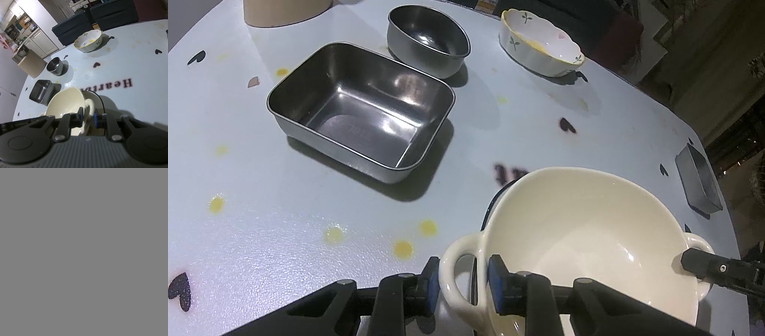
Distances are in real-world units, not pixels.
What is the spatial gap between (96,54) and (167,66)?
26.9 centimetres

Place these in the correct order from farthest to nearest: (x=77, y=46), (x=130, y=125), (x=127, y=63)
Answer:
(x=77, y=46) > (x=127, y=63) > (x=130, y=125)

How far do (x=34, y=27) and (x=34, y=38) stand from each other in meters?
0.286

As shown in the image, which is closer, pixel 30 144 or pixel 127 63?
pixel 30 144

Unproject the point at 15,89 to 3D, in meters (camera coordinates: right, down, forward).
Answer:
(-0.831, 0.060, 0.950)

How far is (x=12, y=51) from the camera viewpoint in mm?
942

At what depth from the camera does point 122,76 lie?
0.265m

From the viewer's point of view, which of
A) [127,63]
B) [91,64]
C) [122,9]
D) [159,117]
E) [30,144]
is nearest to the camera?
[30,144]

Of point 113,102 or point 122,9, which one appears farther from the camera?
point 122,9

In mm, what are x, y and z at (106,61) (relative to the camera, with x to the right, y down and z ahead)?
(80, -78, 327)

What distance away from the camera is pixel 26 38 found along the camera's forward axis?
2.201m

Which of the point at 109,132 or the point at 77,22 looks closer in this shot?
the point at 109,132

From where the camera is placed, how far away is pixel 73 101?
20.8cm

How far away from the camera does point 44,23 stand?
1.639 meters

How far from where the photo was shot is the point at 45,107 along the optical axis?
1.208 feet

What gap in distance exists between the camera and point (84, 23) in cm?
72.5

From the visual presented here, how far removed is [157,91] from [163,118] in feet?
0.227

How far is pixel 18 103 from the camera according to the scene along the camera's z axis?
543 millimetres

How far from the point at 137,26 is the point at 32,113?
2.124 ft

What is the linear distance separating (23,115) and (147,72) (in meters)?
0.586

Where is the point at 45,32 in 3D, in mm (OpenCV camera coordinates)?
(-884, -1169, 1849)

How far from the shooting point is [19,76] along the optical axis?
1.018 m

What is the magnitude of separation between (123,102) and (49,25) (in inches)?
84.41
